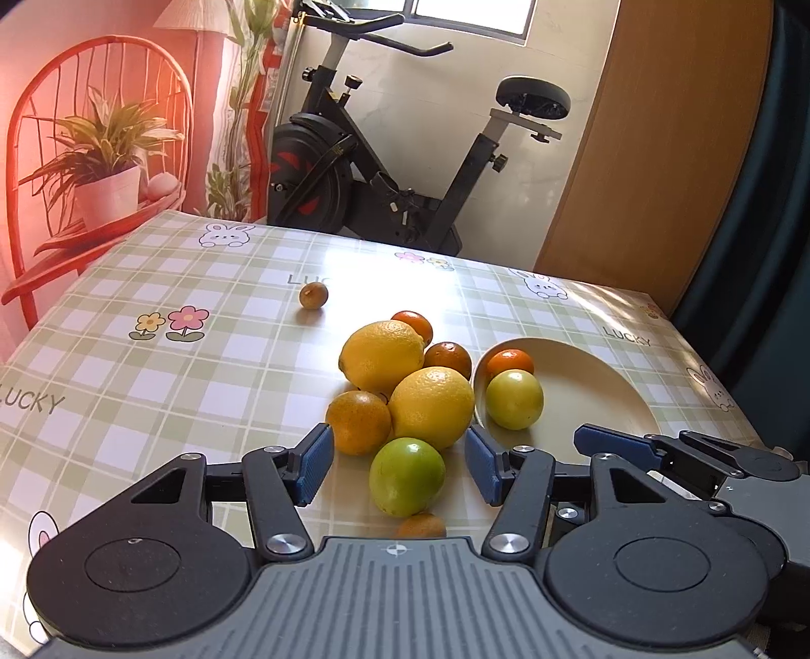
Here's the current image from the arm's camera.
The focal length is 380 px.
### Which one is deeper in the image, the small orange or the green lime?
The small orange

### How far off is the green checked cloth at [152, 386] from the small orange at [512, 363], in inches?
11.6 inches

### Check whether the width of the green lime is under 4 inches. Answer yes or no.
Yes

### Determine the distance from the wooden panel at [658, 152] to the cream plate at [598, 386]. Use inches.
19.2 inches

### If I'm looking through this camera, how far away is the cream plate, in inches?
13.5 inches

